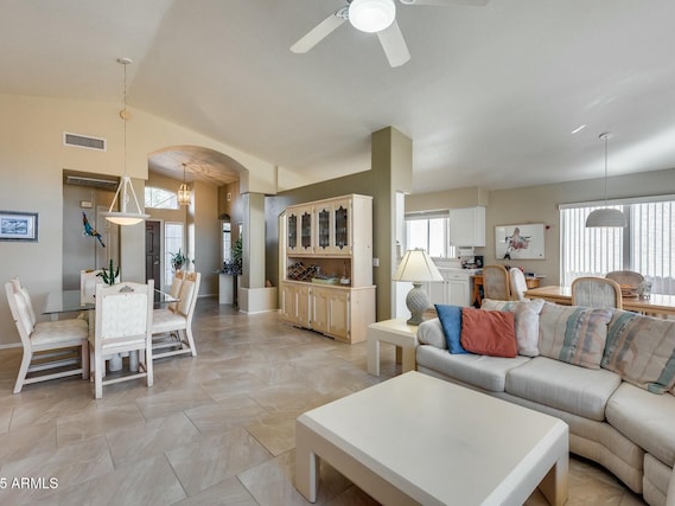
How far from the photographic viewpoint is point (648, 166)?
463cm

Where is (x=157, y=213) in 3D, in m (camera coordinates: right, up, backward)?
(-4.59, 1.00, -8.75)

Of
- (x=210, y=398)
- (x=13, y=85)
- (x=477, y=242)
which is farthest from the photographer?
(x=477, y=242)

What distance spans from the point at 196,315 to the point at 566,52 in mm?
6657

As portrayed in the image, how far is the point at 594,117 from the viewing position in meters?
3.54

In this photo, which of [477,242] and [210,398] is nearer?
[210,398]

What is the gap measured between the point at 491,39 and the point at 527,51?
34 cm

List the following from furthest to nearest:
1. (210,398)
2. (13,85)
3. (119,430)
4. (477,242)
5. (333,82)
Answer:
(477,242), (13,85), (333,82), (210,398), (119,430)

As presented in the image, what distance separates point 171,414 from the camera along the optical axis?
262 cm

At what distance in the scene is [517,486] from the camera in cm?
121

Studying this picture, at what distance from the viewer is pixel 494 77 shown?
3114 millimetres

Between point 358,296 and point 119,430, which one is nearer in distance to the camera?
point 119,430

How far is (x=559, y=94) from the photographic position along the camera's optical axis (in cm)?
320

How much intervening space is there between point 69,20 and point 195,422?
155 inches

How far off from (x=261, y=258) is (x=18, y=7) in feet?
15.1

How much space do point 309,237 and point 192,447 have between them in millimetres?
3456

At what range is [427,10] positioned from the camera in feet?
8.49

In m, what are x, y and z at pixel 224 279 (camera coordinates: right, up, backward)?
(-2.73, -0.64, -8.28)

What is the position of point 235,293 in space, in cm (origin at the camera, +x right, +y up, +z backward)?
(-245, -98, -820)

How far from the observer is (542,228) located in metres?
5.75

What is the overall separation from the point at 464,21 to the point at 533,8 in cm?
49

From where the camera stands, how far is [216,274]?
9.19 metres

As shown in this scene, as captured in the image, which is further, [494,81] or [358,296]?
[358,296]
